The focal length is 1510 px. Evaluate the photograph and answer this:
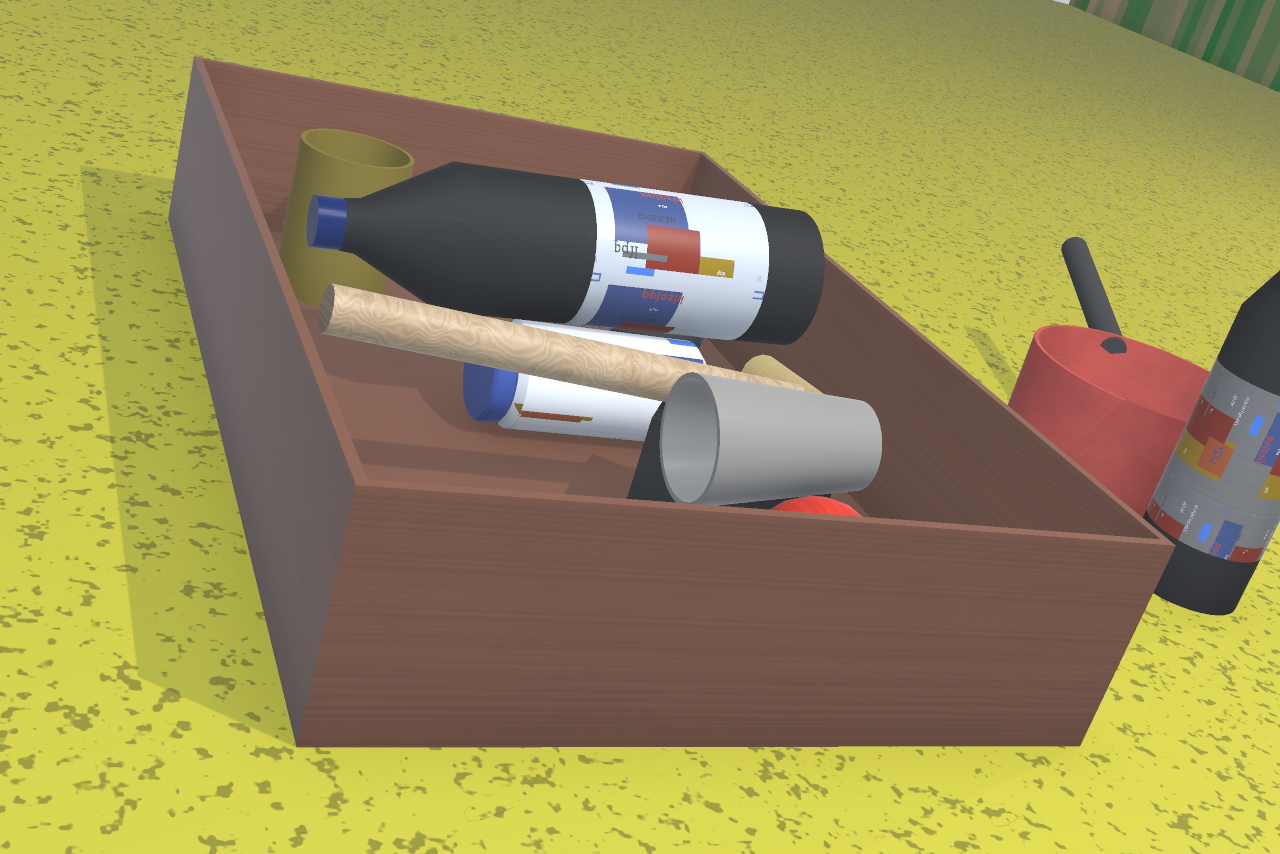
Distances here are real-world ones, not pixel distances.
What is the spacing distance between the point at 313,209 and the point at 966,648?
431 millimetres

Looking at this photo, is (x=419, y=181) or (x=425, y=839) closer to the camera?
(x=425, y=839)

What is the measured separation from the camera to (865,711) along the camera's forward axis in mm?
701

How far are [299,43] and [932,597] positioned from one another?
1.253m

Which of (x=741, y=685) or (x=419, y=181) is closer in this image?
(x=741, y=685)

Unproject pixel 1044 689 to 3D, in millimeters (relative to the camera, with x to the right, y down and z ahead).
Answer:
(198, 128, 738)

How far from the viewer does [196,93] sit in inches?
39.95

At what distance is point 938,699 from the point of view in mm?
715

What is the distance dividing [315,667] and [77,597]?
0.134 meters

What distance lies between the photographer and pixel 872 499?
946mm

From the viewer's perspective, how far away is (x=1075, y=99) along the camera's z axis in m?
3.240

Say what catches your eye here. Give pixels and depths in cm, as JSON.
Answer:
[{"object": "cup", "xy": [763, 442], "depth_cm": 73.5}, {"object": "hammer", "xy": [522, 346], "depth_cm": 77.4}]

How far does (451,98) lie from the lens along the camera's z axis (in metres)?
1.665

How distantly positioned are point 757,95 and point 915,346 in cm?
136.5

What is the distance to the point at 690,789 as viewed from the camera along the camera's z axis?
0.645 m

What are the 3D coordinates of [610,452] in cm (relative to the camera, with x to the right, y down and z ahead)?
(-1.8, 1.6, 92.7)

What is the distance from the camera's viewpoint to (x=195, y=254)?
0.955 metres

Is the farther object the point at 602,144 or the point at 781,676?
the point at 602,144
